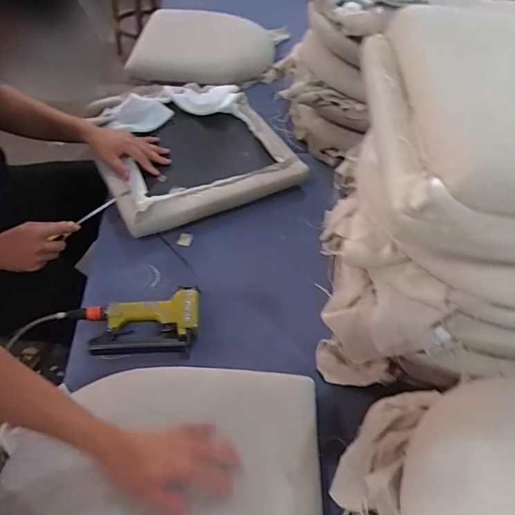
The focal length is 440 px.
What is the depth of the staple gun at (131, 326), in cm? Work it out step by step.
Edges: (79, 319), (199, 318)
Actual size: about 22.8 cm
Size in pixels = sqrt((199 - 79)^2 + (319 - 318)^2) = 120 px
Depth = focal length * actual size / size in pixels = 440 * 22.8 / 120 = 83.6 cm
